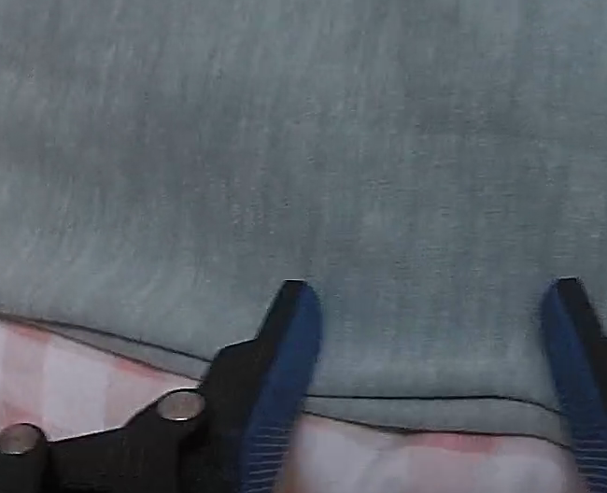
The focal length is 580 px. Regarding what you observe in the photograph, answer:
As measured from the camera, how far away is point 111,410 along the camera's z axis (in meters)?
0.126

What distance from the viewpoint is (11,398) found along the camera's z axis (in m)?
0.138

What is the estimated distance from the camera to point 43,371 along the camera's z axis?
0.135m

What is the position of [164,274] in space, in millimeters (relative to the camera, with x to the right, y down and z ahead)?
(-32, 7, 130)

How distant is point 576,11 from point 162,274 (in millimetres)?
108

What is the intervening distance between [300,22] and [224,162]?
1.41 inches

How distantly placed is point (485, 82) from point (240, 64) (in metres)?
0.056

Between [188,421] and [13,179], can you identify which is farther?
[13,179]

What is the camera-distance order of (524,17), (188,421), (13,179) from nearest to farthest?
(188,421)
(524,17)
(13,179)

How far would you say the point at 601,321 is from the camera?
0.099 meters

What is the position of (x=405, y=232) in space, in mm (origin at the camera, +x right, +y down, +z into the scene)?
(20, -3, 114)

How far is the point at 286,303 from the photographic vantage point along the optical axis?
0.361 feet

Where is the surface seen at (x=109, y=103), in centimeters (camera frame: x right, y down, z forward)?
(-5.1, -3.4, 13.9)

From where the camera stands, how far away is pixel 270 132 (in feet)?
0.408

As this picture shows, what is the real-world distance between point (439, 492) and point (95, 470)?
0.061m

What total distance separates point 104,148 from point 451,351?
9.5cm

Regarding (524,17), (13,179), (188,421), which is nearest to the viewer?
(188,421)

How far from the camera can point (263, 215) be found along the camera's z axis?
0.407 feet

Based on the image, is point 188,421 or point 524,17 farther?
point 524,17

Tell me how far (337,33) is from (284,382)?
0.074m

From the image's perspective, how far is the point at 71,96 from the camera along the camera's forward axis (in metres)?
0.143

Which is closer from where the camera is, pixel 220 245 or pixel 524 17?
pixel 524 17

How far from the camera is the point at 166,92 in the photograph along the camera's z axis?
5.26 inches
